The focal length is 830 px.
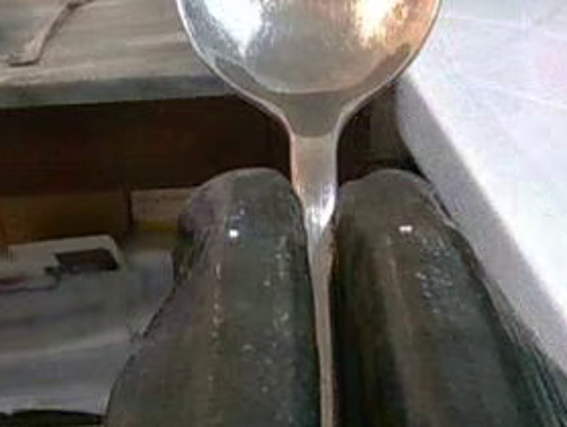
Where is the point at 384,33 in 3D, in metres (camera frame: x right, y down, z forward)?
(0.014, -0.025, 0.114)

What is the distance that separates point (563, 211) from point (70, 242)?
2.630 ft

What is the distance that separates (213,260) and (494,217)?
27.7 cm

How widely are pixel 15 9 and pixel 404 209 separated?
1.922 ft

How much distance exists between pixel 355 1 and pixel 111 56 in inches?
16.55

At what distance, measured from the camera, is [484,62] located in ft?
1.587

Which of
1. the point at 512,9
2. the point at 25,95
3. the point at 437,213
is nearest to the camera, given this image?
the point at 437,213

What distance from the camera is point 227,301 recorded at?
6.8 centimetres

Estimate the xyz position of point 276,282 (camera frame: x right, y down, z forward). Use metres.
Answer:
(-0.001, 0.006, 0.071)

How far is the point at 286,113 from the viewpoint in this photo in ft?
0.377

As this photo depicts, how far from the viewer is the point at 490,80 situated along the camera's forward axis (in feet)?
1.499

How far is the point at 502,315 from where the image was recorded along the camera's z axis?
0.232 feet

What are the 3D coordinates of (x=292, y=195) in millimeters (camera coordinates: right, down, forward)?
(1, -2, 98)

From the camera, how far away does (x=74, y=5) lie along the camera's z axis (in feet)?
2.007

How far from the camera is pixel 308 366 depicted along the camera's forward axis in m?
0.064

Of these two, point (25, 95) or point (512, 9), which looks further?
point (512, 9)

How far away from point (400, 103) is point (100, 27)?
0.721ft

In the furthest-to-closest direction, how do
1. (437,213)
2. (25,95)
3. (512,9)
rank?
(512,9), (25,95), (437,213)

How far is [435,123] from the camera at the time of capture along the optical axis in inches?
16.49

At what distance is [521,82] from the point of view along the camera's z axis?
1.481ft

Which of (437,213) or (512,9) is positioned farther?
(512,9)
